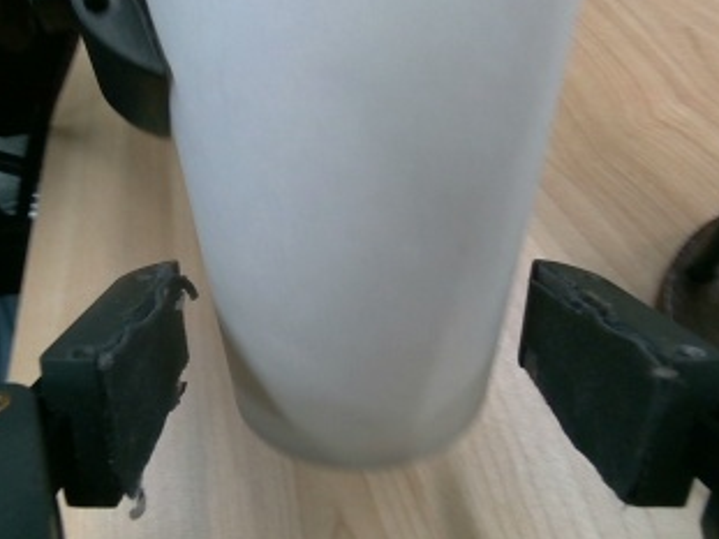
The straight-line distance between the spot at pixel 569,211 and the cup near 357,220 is 149mm.
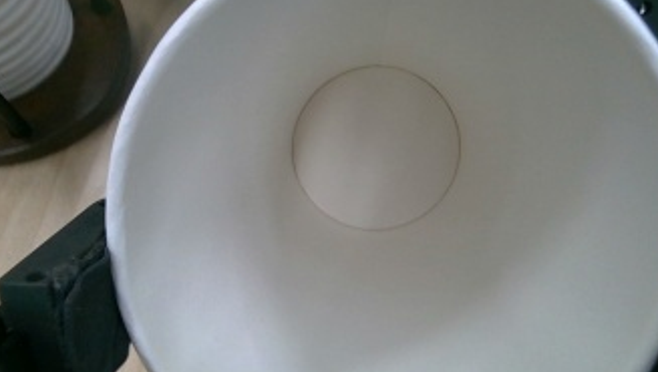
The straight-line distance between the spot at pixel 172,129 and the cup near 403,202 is 87mm.
